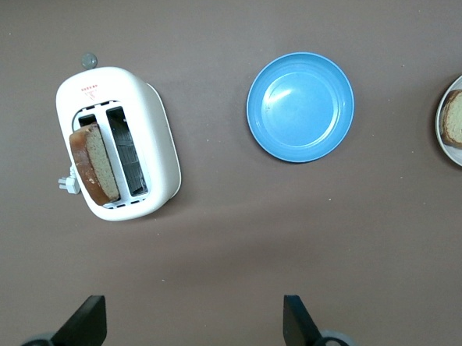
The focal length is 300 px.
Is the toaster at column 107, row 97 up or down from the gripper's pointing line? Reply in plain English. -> For pointing at the toaster at column 107, row 97, the required vertical shift in the gripper frame is up.
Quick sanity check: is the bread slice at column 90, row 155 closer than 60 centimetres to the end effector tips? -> Yes
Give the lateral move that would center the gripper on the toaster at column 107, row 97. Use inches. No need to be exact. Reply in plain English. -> Centering the tool tip on the toaster at column 107, row 97 calls for a sideways translation of 6 inches left.
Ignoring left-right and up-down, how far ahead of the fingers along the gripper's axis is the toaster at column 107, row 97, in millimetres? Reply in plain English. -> The approach depth from the fingertips to the toaster at column 107, row 97 is about 272 millimetres.
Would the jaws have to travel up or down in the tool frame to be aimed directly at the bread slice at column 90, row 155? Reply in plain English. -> In the tool frame, pointing straight at the bread slice at column 90, row 155 requires the gripper to move up.
